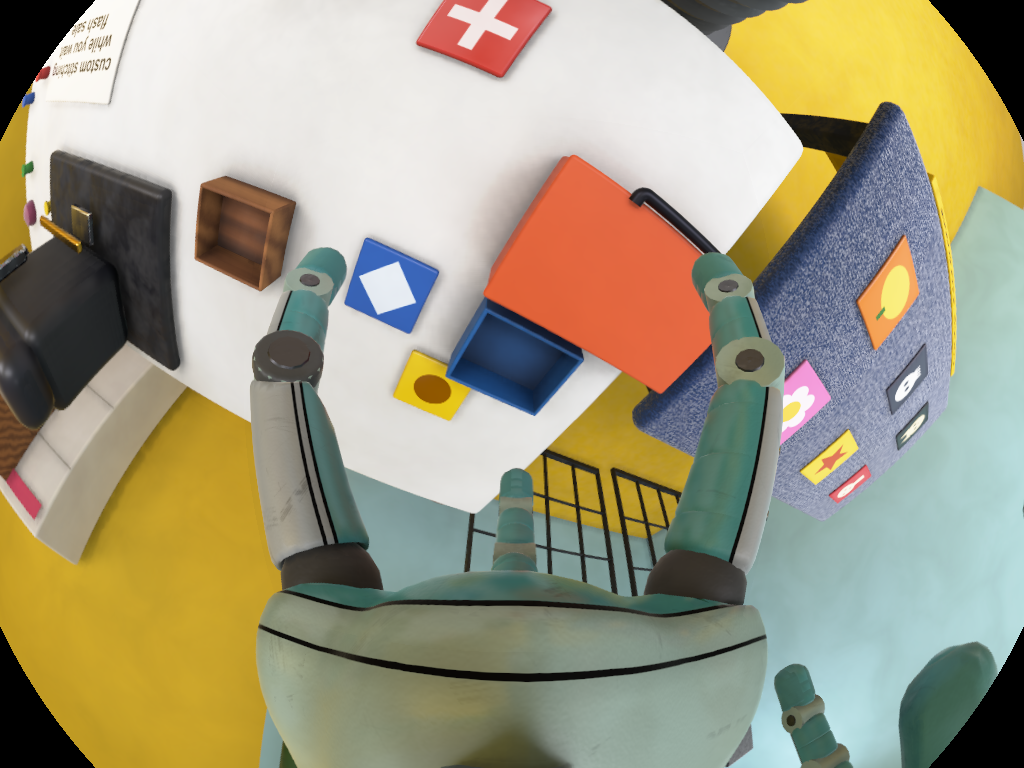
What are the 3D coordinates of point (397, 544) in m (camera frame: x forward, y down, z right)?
(1.469, 0.779, -0.556)

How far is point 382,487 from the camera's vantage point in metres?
1.642

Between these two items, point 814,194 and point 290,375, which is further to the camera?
point 814,194

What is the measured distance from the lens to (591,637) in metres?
0.023

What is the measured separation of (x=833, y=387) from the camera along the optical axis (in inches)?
16.87

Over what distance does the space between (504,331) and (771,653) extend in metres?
2.210

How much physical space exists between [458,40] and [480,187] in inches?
5.92

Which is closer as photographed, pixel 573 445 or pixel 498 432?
pixel 498 432

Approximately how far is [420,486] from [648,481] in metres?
1.610

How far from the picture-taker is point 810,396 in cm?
43.3

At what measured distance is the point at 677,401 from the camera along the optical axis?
45.4 cm

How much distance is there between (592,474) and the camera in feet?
5.900

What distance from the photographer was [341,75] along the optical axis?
20.1 cm

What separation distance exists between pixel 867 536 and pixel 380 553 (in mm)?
2466

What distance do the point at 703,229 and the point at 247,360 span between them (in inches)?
25.19

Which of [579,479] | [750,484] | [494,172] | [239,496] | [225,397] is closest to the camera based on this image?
[750,484]

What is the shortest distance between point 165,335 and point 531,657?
670 millimetres

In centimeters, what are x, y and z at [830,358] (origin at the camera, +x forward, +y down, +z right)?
(39.0, -4.2, 52.7)

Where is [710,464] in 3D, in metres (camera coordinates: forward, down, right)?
(0.055, 0.015, 0.037)

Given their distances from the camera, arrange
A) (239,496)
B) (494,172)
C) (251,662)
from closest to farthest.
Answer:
1. (494,172)
2. (251,662)
3. (239,496)

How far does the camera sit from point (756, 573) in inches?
56.78

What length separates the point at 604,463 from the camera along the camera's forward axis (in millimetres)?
1734
